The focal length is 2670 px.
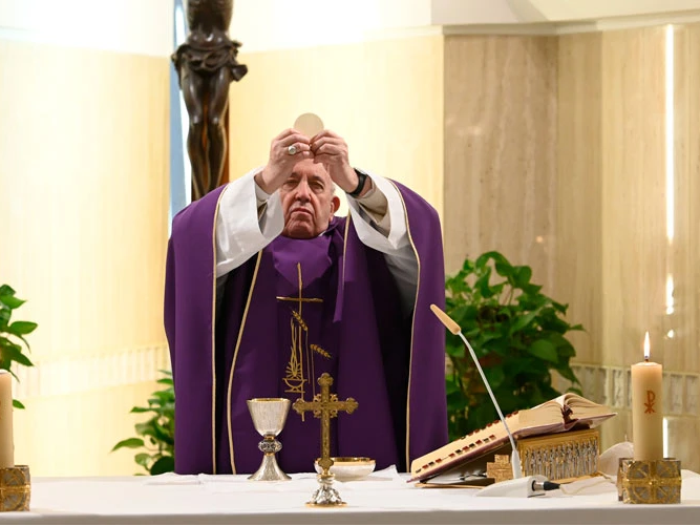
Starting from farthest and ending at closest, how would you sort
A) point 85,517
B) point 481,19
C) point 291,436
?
point 481,19
point 291,436
point 85,517

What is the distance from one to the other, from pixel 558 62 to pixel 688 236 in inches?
58.9

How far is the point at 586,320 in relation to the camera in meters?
14.0

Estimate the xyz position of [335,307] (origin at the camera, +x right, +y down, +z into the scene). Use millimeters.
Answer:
(-44, 133, 7930)

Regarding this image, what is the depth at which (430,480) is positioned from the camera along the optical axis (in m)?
6.18

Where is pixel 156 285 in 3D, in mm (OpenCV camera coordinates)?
(-1163, 136, 16060)

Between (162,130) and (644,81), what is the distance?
3.72 m

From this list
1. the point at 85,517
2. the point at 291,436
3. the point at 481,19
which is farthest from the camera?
the point at 481,19

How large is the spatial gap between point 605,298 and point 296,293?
6.12 meters

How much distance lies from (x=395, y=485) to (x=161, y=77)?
10.0 metres

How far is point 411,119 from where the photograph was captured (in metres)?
14.3

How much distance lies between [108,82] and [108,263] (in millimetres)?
1039

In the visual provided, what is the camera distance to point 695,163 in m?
13.0

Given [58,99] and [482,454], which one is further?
[58,99]

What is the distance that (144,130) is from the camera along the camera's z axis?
15.8 m

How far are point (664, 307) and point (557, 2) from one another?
5.63ft

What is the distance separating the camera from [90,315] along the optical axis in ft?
49.6

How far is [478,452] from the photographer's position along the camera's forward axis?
5.96 metres

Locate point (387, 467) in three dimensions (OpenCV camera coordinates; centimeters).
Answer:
(11, 58, 753)

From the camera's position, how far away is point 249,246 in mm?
7437

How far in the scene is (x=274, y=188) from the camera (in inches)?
296

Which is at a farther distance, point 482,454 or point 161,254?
point 161,254

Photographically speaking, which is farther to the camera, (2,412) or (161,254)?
(161,254)
